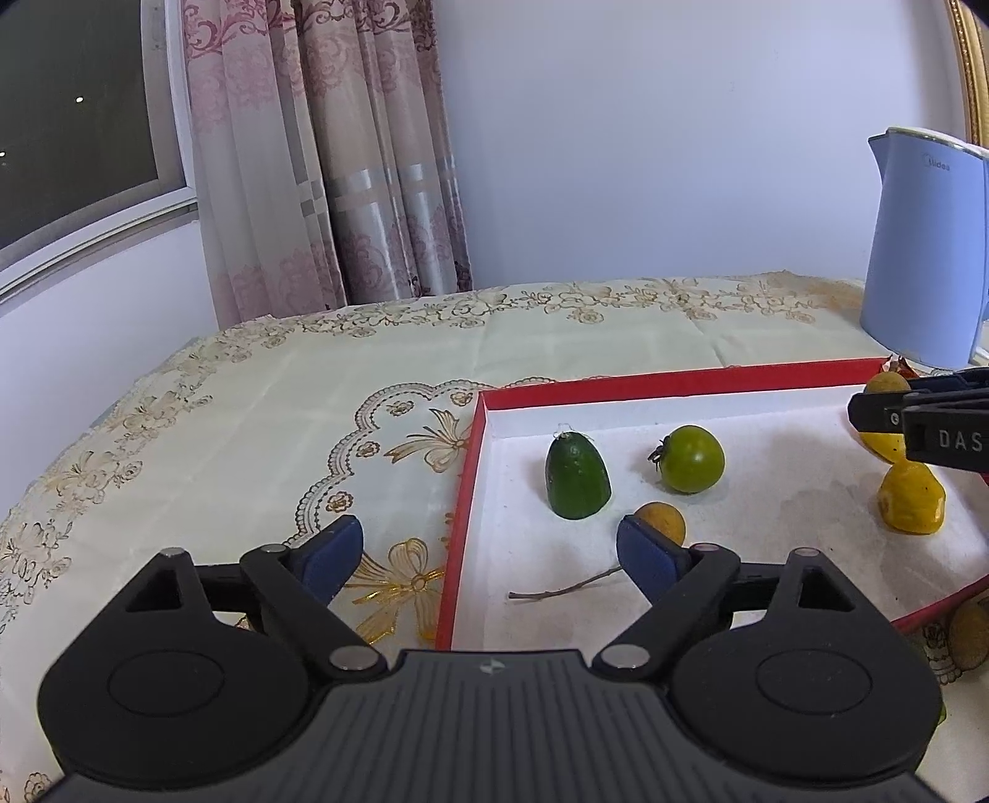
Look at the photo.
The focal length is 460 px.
If you were aiming the camera, would you swing it left or right to put the green tomato at pixel (691,459) dead centre?
=> right
If the screen darkens row by row starting at the bottom, which of the thin twig or the green tomato at pixel (691,459) goes dark first?
=> the thin twig
